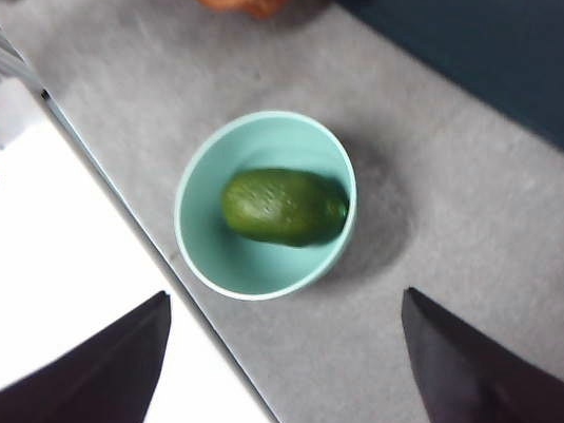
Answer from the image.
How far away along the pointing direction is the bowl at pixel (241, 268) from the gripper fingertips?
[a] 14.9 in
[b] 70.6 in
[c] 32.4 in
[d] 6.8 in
d

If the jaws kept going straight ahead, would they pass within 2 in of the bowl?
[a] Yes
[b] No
b

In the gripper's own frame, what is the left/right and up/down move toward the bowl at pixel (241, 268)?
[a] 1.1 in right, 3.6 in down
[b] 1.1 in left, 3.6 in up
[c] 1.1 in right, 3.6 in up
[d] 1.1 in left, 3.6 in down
d

